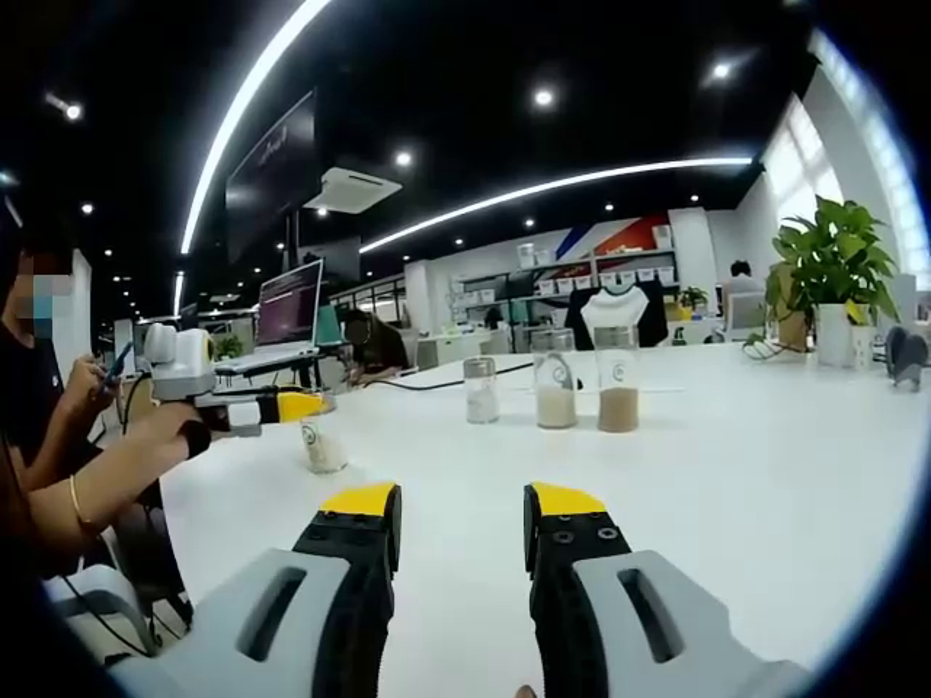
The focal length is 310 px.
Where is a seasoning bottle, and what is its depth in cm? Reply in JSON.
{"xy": [554, 378], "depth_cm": 36.0}
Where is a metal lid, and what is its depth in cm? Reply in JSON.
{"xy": [480, 367], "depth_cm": 42.0}
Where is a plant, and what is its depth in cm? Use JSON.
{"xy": [693, 297], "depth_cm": 235.9}
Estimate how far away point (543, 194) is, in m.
4.365
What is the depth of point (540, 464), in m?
0.278
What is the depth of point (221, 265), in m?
4.132
